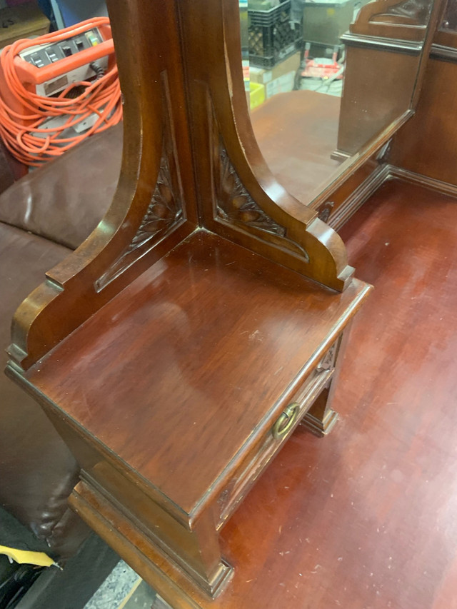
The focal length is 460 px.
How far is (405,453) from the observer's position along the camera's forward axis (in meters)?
0.69

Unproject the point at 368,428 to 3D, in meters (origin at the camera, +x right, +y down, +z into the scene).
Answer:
(0.22, 0.19, 0.72)

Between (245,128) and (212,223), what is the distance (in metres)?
0.14

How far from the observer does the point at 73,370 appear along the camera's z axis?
1.61ft

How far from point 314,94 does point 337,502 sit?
715 mm

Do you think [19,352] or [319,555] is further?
[319,555]

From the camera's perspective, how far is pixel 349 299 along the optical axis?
539mm

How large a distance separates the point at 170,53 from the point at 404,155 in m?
0.73

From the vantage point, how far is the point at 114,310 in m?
0.54

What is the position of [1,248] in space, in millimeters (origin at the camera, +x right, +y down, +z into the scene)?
(-609, -149, 1245)

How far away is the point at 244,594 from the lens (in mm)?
586

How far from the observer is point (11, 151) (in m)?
1.50

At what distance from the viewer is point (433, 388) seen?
738mm

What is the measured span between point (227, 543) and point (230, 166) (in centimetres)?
50

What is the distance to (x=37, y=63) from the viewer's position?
1462 millimetres

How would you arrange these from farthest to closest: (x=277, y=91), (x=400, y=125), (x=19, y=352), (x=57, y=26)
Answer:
(x=57, y=26) > (x=400, y=125) > (x=277, y=91) > (x=19, y=352)

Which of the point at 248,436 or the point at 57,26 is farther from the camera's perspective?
the point at 57,26

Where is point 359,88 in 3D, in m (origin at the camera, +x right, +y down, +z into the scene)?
(0.26, -0.43, 0.92)

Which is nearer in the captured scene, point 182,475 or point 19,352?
point 182,475

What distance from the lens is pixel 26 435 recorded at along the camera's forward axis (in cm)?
86

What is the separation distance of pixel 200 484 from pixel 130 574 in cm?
88

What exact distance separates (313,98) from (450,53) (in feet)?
0.87

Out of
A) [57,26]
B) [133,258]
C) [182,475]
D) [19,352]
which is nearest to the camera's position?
[182,475]
